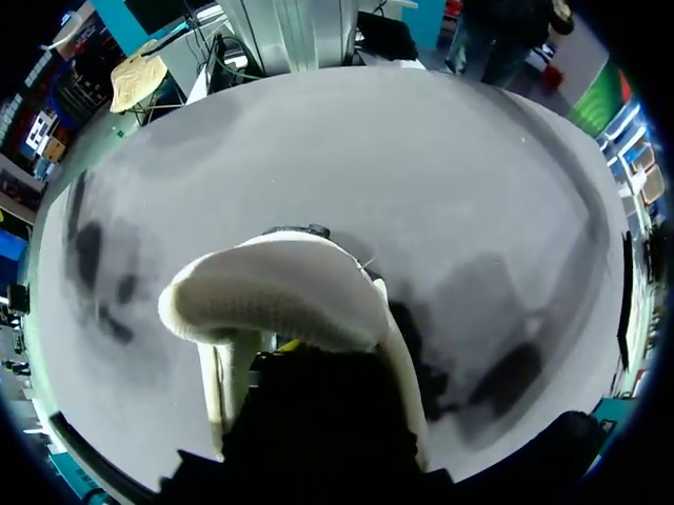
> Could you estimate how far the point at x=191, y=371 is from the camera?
13.5 centimeters
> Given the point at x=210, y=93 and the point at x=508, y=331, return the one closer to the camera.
the point at x=508, y=331
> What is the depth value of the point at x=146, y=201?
17.6 centimeters
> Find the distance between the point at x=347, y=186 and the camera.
16.5 centimeters
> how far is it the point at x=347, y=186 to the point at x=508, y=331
18.1 centimeters
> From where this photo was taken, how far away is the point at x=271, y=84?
20.6 centimeters
